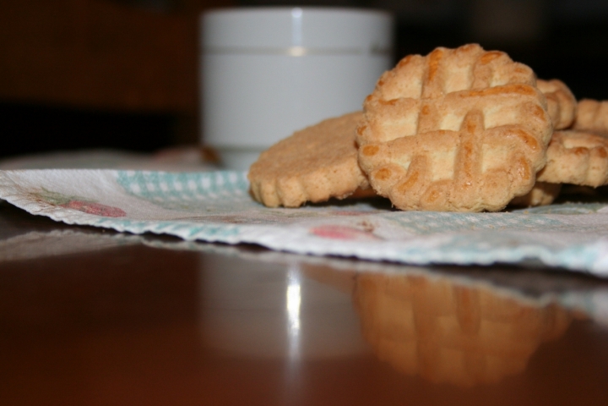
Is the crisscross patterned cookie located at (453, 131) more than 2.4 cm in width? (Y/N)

Y

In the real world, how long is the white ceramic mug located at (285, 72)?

8.6 cm

